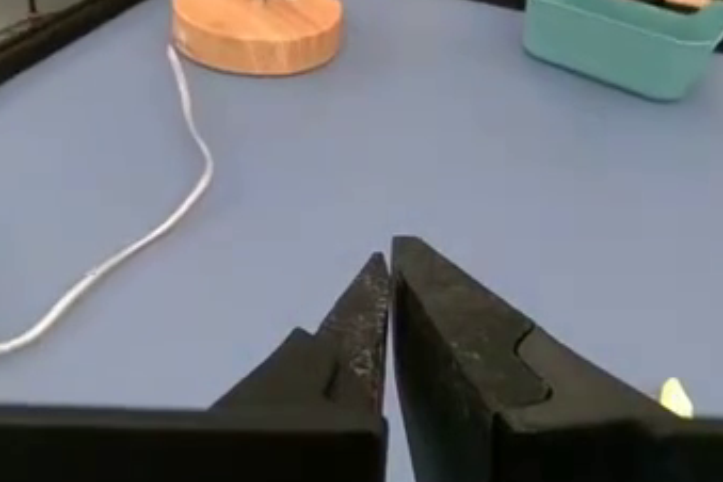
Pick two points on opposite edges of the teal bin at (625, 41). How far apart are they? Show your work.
Real size ≈ 14.6 cm
Edge pixels: (526, 5), (711, 56)
Size in the image = √((711 − 526)² + (56 − 5)²) = 192 px
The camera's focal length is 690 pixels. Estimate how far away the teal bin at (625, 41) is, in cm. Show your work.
Distance = focal length × real size / size in the image = 690 × 14.6 / 192 = 52.5 cm
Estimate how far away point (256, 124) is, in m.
0.47
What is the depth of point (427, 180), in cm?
43.7
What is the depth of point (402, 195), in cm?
42.2
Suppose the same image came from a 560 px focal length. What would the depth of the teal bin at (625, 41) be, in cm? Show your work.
Distance = focal length × real size / size in the image = 560 × 14.6 / 192 = 42.6 cm
